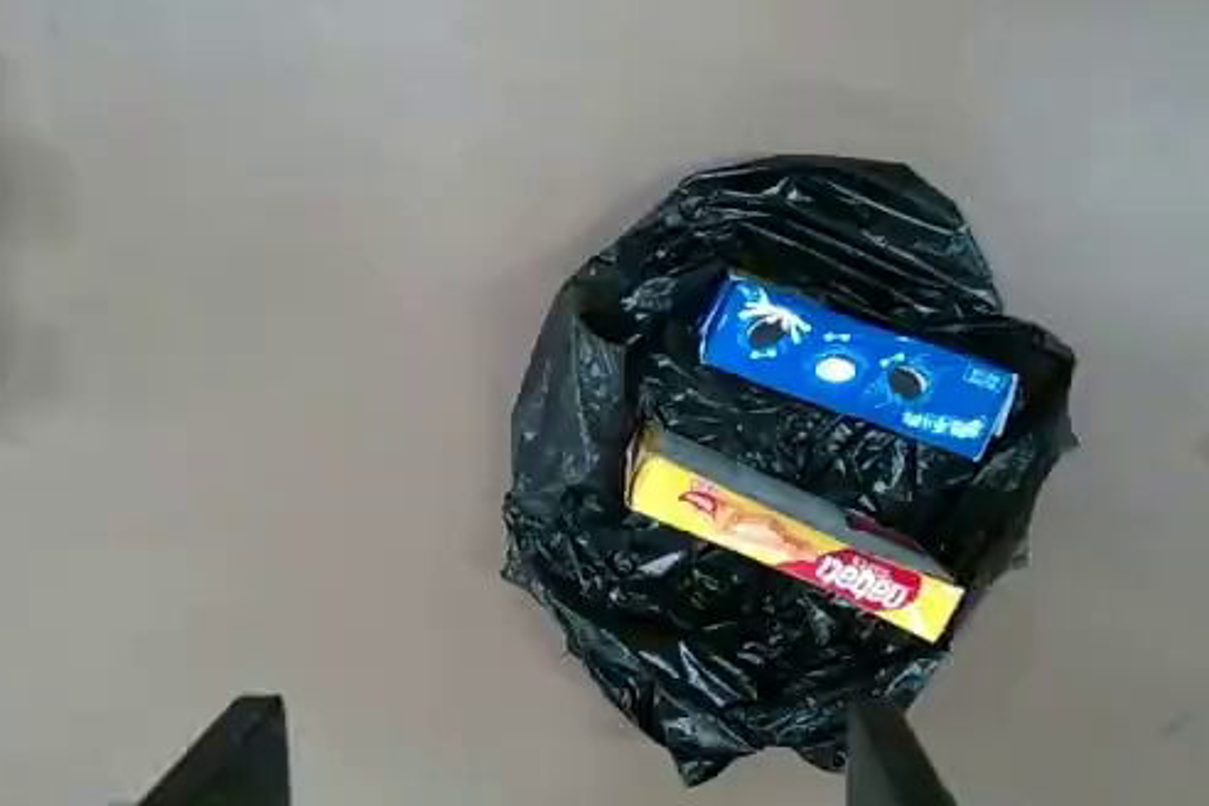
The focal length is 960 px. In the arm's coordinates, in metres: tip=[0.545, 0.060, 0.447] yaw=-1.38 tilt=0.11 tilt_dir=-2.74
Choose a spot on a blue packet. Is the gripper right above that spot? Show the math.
Blue packet: at (944, 399)
Spot straight below the gripper: (602, 338)
Offset right in the picture ≈ 0.193 m
Offset up in the picture ≈ -0.039 m
Picture right, in the arm's axes = (cos(yaw), sin(yaw)) = (cos(-1.38), sin(-1.38)) = (0.190, -0.982)
Picture up, in the arm's axes = (-sin(yaw), cos(yaw)) = (0.982, 0.190)
Move = offset right × picture right + offset up × picture up = 0.193 × (0.190, -0.982) + (-0.039) × (0.982, 0.190) = (-0.002, -0.197) m
Goal = tip + move = (0.545, 0.060) + (-0.002, -0.197) = (0.543, -0.137) m
Distance to move = √((-0.002)² + (-0.197)²) = 0.197 m
Lined up (within 0.02 m)? 0.197 ≥ 0.02, so no
